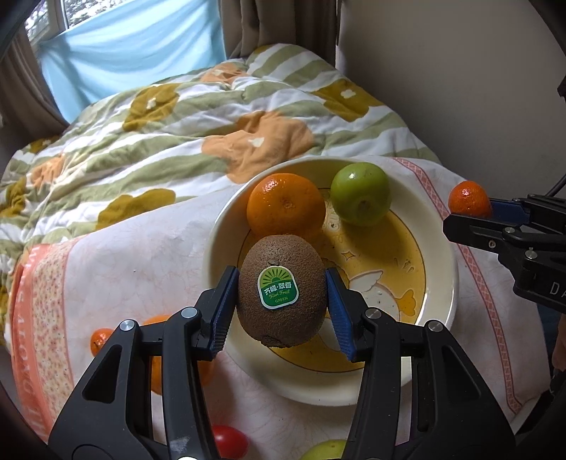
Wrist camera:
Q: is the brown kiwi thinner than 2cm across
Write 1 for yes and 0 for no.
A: 0
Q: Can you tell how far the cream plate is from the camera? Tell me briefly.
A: The depth is 16.4cm.
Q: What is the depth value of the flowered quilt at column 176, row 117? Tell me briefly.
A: 55.8cm from the camera.
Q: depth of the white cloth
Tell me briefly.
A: Estimated at 17.7cm.
